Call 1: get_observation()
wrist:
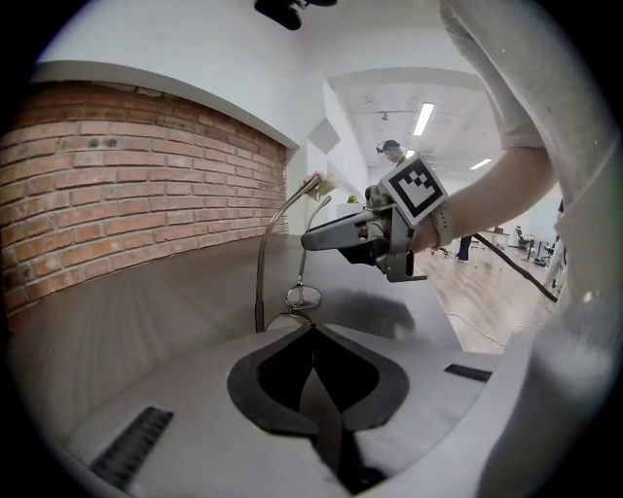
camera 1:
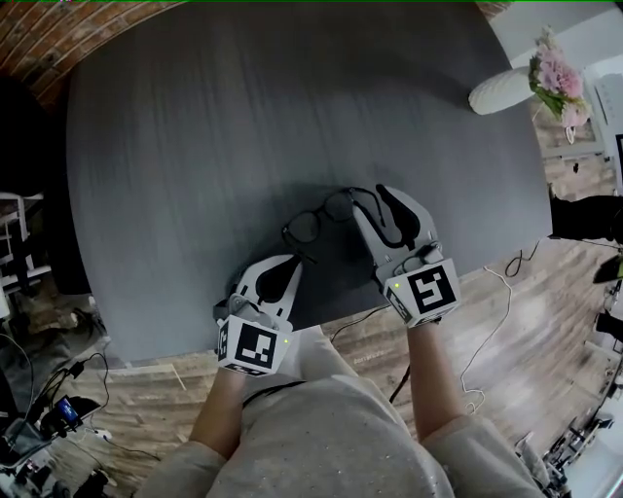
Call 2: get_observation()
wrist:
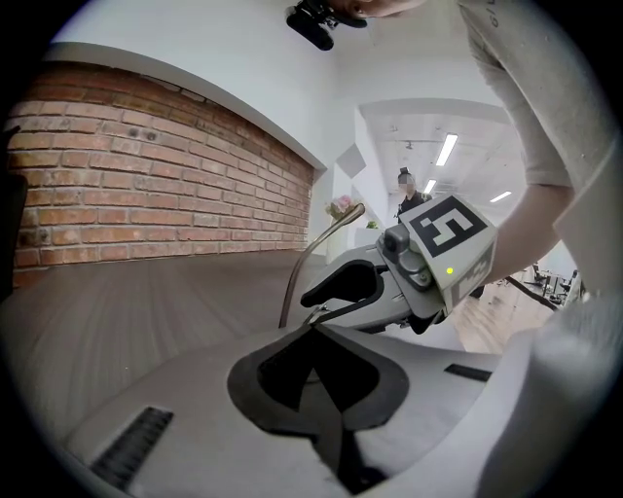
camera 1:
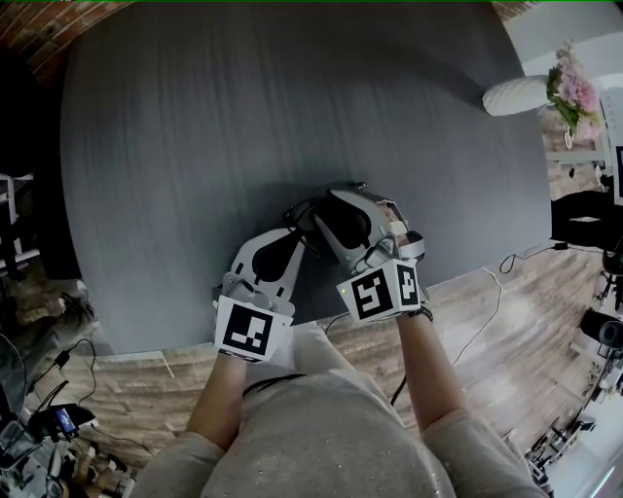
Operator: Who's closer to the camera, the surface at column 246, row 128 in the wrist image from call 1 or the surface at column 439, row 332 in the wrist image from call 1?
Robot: The surface at column 439, row 332 in the wrist image from call 1
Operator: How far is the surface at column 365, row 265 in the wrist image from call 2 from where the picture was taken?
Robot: Approx. 16.1 centimetres
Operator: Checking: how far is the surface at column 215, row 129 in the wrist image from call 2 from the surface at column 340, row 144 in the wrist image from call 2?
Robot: Approx. 93.2 centimetres
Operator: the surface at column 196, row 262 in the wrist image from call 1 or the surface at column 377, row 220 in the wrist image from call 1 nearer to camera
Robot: The surface at column 377, row 220 in the wrist image from call 1
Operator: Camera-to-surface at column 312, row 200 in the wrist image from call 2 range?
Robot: Approx. 122.1 centimetres
